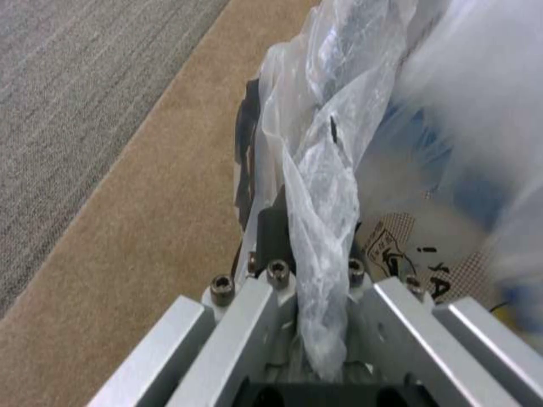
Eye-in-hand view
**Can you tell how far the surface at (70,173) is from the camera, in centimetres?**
It's roughly 44.3 centimetres from the lens.

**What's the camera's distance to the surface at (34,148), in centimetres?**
It's roughly 45.7 centimetres from the lens.

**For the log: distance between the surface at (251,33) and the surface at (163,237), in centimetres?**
About 43.2 centimetres apart.

